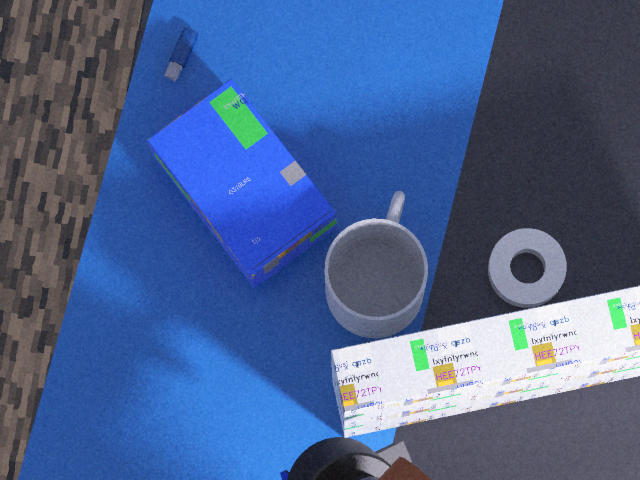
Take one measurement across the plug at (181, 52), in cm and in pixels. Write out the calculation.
True span ≈ 5.0 cm
Edges: (170, 78), (191, 30)
Apparent span = √((191 − 170)² + (78 − 30)²) = 52 px
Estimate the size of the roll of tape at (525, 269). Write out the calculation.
True span ≈ 7.2 cm
Edges: (509, 303), (544, 232)
Apparent span = √((544 − 509)² + (303 − 232)²) = 79 px
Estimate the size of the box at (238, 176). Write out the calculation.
True span ≈ 16.3 cm
Edges: (187, 110), (298, 254)
Apparent span = √((298 − 187)² + (254 − 110)²) = 182 px
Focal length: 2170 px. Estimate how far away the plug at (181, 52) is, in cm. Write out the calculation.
Depth = focal length × true span / apparent span = 2170 × 5.0 / 52 = 208.7 cm
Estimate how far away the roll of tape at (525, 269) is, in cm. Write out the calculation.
Depth = focal length × true span / apparent span = 2170 × 7.2 / 79 = 197.8 cm
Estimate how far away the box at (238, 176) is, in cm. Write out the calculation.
Depth = focal length × true span / apparent span = 2170 × 16.3 / 182 = 194.3 cm
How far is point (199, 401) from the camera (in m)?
1.951
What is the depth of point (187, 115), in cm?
193.7
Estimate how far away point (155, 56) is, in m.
2.013
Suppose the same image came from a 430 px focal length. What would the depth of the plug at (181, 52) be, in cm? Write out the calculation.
Depth = focal length × true span / apparent span = 430 × 5.0 / 52 = 41.3 cm
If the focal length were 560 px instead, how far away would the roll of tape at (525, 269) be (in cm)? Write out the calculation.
Depth = focal length × true span / apparent span = 560 × 7.2 / 79 = 51.0 cm
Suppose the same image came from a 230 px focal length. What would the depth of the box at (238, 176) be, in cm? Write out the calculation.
Depth = focal length × true span / apparent span = 230 × 16.3 / 182 = 20.6 cm
